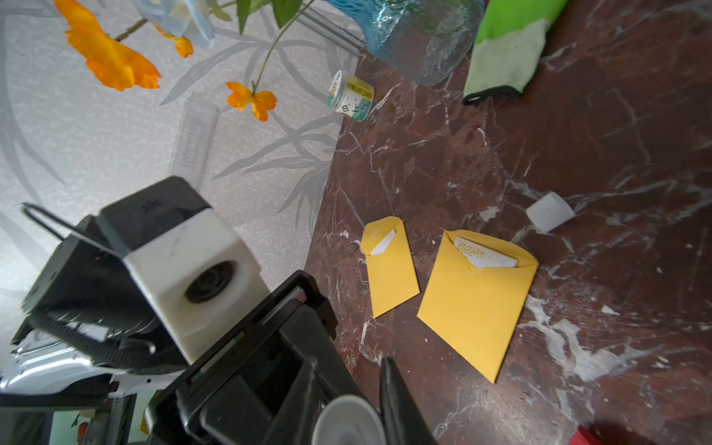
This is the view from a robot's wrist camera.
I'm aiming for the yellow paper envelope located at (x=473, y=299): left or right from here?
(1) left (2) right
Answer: (2) right
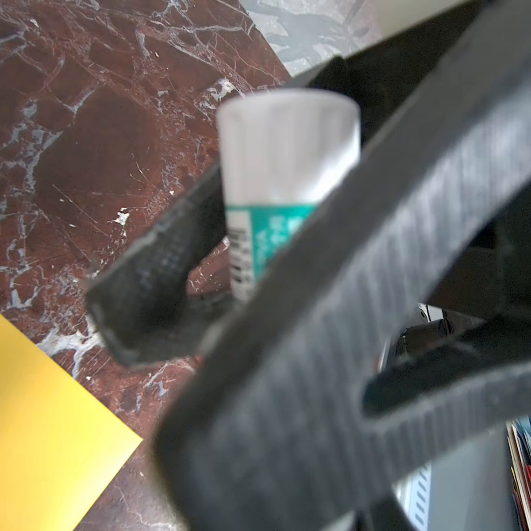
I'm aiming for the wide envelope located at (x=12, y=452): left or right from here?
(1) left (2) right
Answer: (1) left
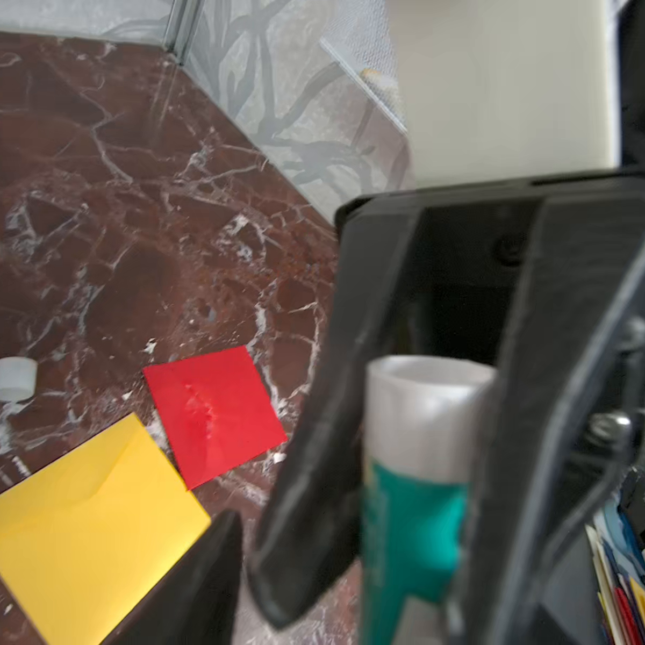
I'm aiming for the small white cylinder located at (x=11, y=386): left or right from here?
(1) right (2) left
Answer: (2) left
